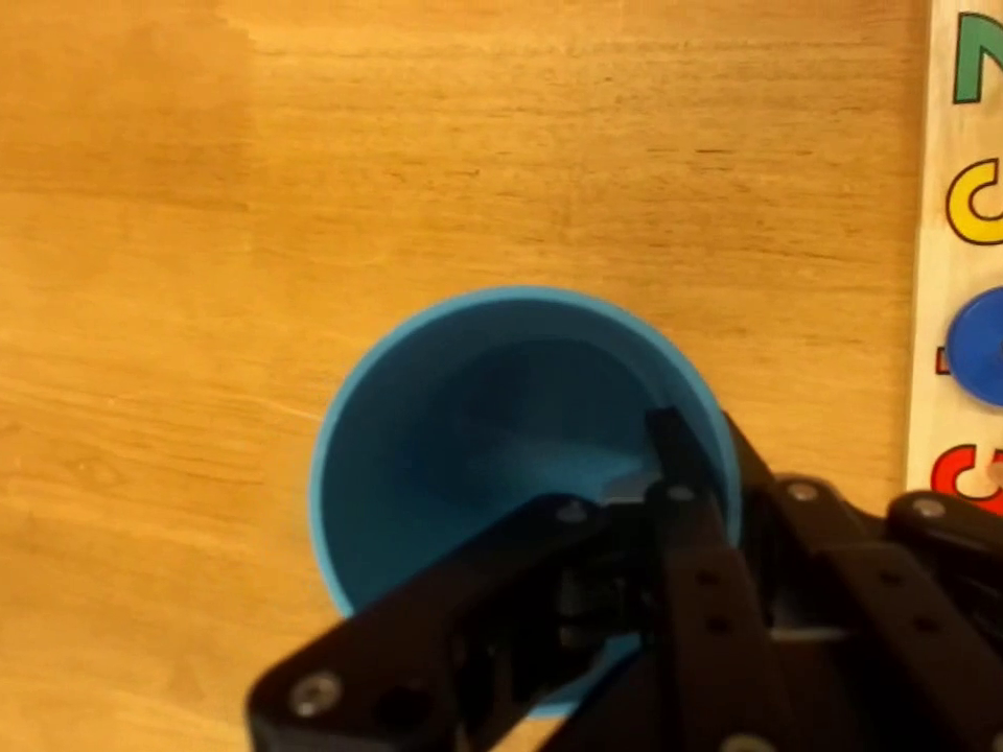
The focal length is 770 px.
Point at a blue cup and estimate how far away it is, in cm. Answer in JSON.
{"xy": [458, 439], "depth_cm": 19.9}
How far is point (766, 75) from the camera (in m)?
0.268
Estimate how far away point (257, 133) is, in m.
0.330
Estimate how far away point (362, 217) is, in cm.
31.7
